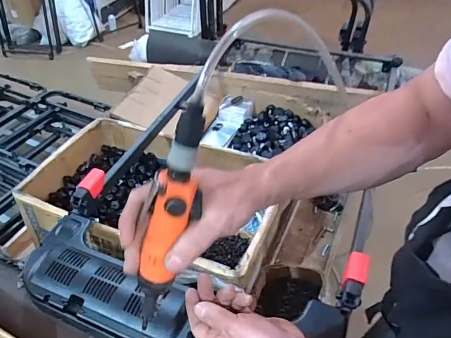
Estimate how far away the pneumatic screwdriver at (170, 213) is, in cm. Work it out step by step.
Opposite edges: (196, 99), (146, 327)
Actual size parallel to the image plane ≈ 22.5 cm
Size in the image = sqrt((196 - 146)^2 + (327 - 99)^2) = 233 px
Focal length ≈ 380 px
Depth = focal length * actual size / size in the image = 380 * 22.5 / 233 = 36.7 cm
